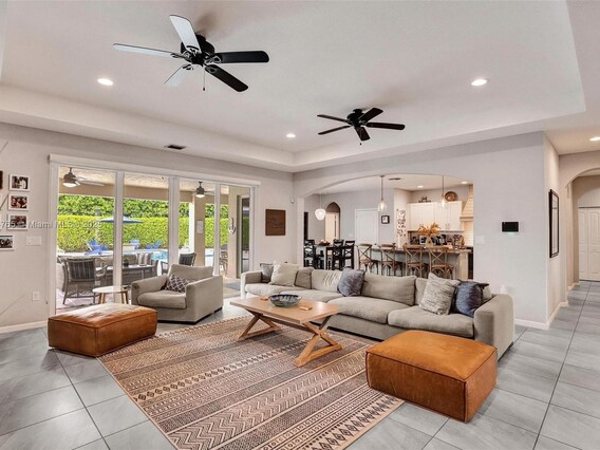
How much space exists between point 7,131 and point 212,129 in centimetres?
266

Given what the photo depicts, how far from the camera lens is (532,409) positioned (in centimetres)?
259

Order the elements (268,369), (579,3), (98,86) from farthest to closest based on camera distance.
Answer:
(98,86) > (268,369) > (579,3)

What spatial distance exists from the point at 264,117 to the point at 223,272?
11.1 feet

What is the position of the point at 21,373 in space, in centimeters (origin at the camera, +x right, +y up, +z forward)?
(-255, -136, 323)

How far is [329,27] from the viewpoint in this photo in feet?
9.34

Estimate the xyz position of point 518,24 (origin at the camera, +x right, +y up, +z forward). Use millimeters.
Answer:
(1719, 1578, 2710)

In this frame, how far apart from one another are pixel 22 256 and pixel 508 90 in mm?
6448

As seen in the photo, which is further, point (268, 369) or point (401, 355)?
point (268, 369)

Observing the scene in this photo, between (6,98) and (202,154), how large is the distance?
277 cm

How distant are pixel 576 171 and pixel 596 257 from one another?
4.33 meters

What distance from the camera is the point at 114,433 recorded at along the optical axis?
2.32 meters

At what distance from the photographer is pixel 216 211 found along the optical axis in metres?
6.81

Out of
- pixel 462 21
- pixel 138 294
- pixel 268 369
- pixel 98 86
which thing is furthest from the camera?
pixel 138 294

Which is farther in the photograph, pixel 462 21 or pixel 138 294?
pixel 138 294

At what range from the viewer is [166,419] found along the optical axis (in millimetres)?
2462

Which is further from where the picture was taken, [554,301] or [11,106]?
[554,301]

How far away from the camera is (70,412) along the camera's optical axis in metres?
2.57

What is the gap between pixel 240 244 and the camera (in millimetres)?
7356

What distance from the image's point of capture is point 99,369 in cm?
331

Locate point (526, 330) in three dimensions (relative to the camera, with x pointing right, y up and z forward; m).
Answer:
(3.05, -1.41, 4.62)

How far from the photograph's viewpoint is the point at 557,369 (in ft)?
10.9

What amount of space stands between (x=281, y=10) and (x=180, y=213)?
14.4 feet
